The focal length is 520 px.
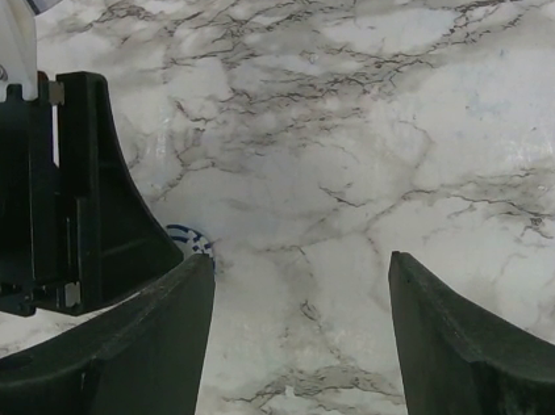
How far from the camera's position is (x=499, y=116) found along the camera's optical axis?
0.890 feet

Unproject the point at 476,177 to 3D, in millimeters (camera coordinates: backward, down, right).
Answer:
(-275, -16, 109)

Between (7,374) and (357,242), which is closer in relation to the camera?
(7,374)

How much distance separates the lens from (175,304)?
11.3cm

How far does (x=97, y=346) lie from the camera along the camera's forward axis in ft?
0.282

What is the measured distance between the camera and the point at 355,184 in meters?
0.299

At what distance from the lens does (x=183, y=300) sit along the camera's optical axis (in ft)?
0.390

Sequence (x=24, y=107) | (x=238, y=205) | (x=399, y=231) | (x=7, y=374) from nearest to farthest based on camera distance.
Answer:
(x=7, y=374) < (x=24, y=107) < (x=399, y=231) < (x=238, y=205)

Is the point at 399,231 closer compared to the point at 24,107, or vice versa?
the point at 24,107

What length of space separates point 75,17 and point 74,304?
9.23 inches

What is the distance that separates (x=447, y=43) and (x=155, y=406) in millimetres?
252

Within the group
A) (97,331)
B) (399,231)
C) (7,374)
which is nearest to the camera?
(7,374)

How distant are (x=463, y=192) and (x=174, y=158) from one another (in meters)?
0.182

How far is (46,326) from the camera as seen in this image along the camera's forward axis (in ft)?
1.232

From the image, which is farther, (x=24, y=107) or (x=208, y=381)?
(x=208, y=381)

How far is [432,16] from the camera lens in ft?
0.930

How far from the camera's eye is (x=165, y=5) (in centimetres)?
34.3

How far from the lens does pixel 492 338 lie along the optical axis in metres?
0.082

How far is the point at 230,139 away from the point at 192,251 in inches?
2.87

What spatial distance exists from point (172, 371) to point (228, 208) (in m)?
0.219

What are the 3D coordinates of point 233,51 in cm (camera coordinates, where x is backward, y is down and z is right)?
(-32.6, -9.8, -2.7)

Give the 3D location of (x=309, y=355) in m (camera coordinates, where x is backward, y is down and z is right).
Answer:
(-0.308, 0.088, 0.020)

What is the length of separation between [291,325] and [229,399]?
0.064 meters
